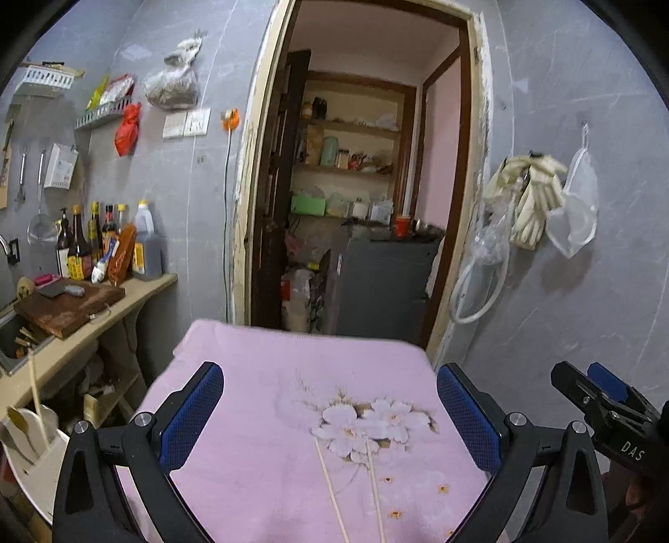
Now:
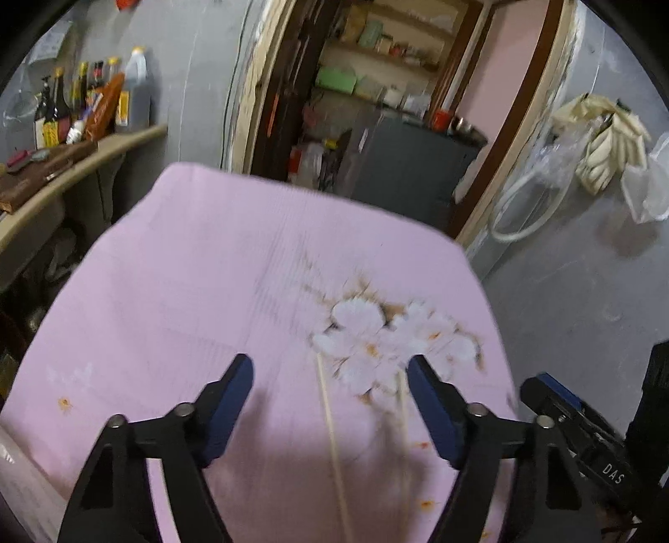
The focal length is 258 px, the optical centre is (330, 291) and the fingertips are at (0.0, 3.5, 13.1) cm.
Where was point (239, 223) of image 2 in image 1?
[255, 367]
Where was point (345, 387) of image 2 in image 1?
[334, 453]
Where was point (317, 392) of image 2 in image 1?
[317, 457]
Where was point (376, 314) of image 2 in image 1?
[352, 411]
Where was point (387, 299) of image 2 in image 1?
[358, 401]
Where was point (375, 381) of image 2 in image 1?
[353, 448]
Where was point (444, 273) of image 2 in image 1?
[403, 372]
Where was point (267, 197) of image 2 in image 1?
[270, 344]
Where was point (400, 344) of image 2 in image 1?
[369, 426]
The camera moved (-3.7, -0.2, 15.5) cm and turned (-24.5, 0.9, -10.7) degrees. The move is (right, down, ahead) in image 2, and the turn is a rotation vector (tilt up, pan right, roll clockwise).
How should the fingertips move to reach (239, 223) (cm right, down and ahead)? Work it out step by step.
Match in image 1: (255, 367)
Lens distortion: too large to triangulate
Depth by eye: about 27.1 cm
Right of the camera: about -10.2 cm
Down from the camera: about -7.7 cm
Offset = (right, down, depth) - fingertips = (-10.2, -7.7, 27.1) - (0.0, 3.5, 13.1) = (-10.2, -11.2, 14.0) cm
Between the fingers? no
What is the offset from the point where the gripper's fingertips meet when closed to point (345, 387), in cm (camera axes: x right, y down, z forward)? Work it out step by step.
Match in image 1: (334, 453)
Lens distortion: too large to triangulate
Depth by eye: about 18.3 cm
Right of the camera: about 1.1 cm
Down from the camera: about 7.2 cm
Offset = (right, down, depth) - fingertips = (1.1, 7.2, 18.3) - (0.0, 3.5, 13.1) = (1.1, 3.7, 5.2) cm
Between the fingers? no
